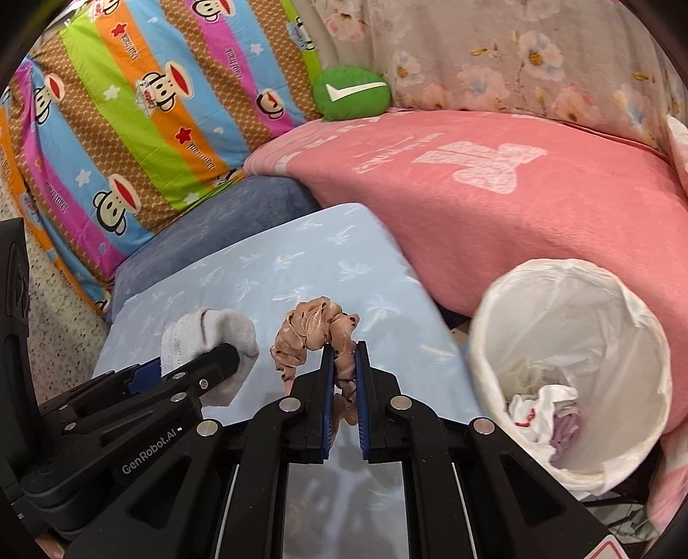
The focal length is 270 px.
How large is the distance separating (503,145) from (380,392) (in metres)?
0.597

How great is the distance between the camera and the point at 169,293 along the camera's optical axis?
0.467 m

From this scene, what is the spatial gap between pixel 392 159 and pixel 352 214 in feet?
0.526

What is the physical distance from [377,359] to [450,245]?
0.823ft

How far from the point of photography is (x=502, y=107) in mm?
658

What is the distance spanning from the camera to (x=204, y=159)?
828mm

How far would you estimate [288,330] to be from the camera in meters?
0.130

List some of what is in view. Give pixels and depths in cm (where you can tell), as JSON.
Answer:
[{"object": "scrunchie", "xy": [314, 331], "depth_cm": 12.4}, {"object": "white plastic-lined round bin", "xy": [572, 366]}]

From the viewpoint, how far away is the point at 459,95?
753 millimetres

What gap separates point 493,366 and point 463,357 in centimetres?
16.5

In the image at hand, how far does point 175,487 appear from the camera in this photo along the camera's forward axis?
0.043 meters

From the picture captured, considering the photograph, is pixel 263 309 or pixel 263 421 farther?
pixel 263 309

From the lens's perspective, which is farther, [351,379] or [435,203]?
[435,203]

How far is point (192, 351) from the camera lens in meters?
0.126

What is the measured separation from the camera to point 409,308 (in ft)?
0.922

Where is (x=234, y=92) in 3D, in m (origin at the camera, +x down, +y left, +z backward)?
(-0.764, 0.434, -0.755)

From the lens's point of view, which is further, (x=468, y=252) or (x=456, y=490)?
(x=468, y=252)

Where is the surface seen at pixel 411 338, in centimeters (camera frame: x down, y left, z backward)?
(4.8, -6.4, -25.3)
